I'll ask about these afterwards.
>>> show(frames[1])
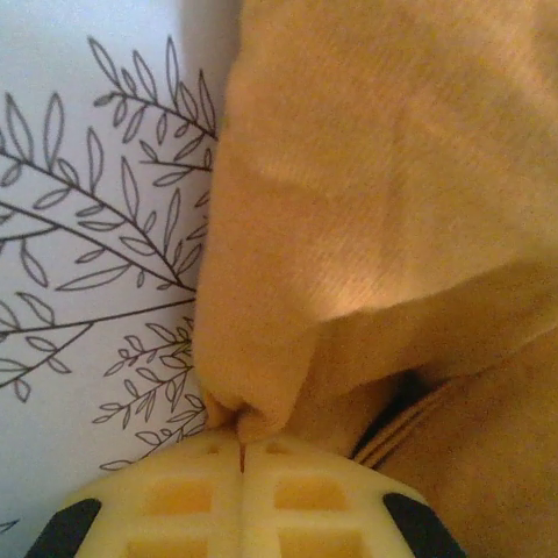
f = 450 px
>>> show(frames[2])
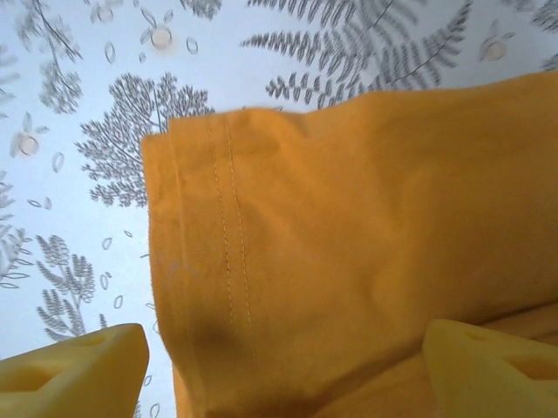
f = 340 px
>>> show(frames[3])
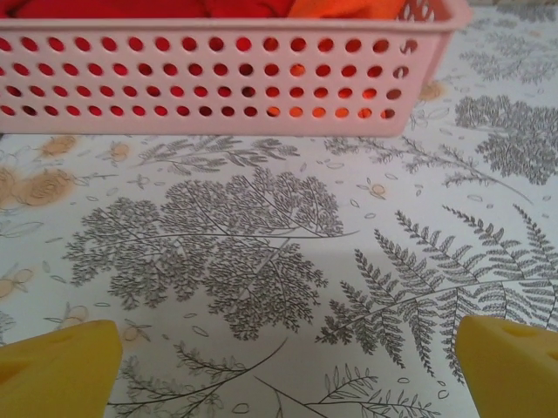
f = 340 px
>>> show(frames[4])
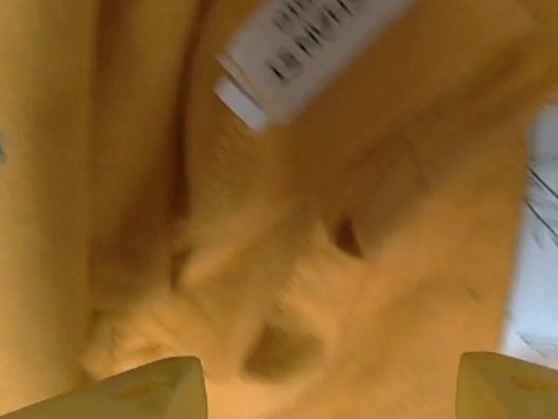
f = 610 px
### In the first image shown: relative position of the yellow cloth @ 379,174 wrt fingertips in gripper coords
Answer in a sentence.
I can touch the yellow cloth @ 379,174 with my fingertips by moving 1.7 centimeters right, 5.9 centimeters up and 1.2 centimeters back.

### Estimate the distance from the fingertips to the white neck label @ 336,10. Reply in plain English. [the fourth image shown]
Straight-line range from the fingertips to the white neck label @ 336,10: 5.8 centimeters.

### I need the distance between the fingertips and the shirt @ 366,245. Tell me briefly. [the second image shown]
Measured from the fingertips, the shirt @ 366,245 is 5.2 centimeters away.

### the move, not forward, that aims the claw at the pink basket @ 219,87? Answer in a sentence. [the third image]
Along its own axes, the gripper should go toward the pink basket @ 219,87 by 4.1 centimeters left and 4.9 centimeters up.

